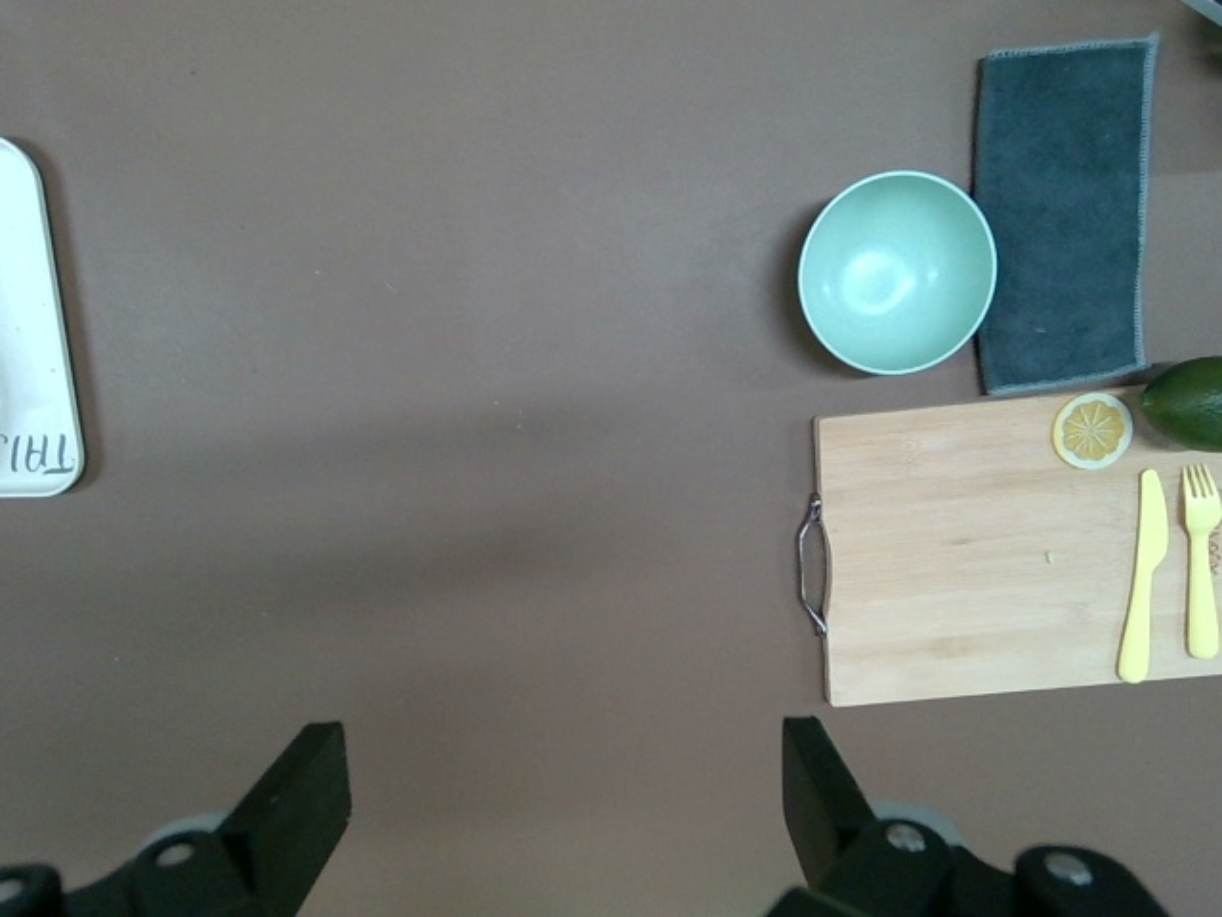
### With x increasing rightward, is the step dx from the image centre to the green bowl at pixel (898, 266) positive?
Yes

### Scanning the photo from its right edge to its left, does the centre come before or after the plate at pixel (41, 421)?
Before

